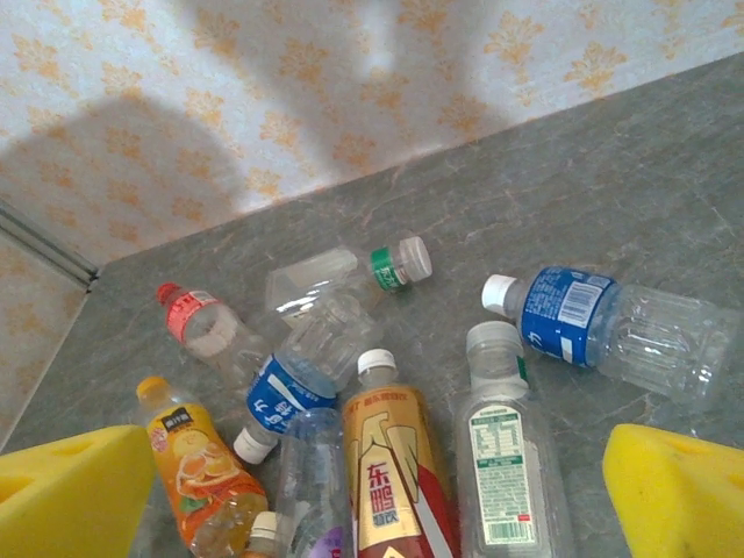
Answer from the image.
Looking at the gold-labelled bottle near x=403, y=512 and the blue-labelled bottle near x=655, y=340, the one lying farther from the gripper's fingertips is the blue-labelled bottle.
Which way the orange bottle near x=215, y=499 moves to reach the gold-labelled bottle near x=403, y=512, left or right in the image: right.
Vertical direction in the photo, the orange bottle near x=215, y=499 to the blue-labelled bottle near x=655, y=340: up.
